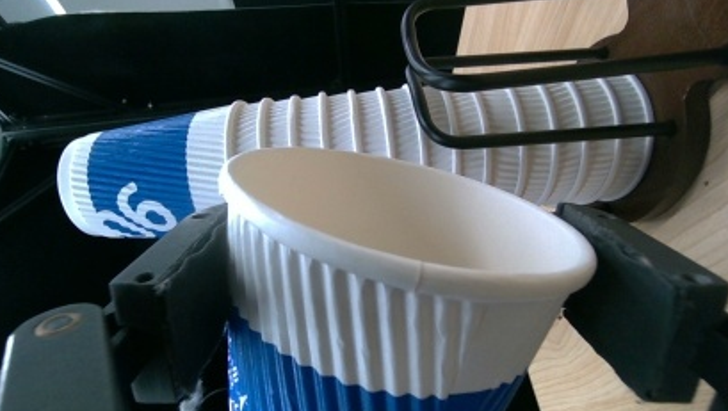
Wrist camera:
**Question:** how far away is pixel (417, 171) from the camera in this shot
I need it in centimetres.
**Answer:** ~12.2 cm

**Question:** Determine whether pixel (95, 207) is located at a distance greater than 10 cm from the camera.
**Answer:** Yes

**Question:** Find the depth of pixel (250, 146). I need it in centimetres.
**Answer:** ~18.5 cm

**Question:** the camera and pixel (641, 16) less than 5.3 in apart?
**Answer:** No

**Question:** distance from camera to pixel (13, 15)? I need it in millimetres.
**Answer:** ~1179 mm

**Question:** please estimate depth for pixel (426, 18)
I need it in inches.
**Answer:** ~50.6 in

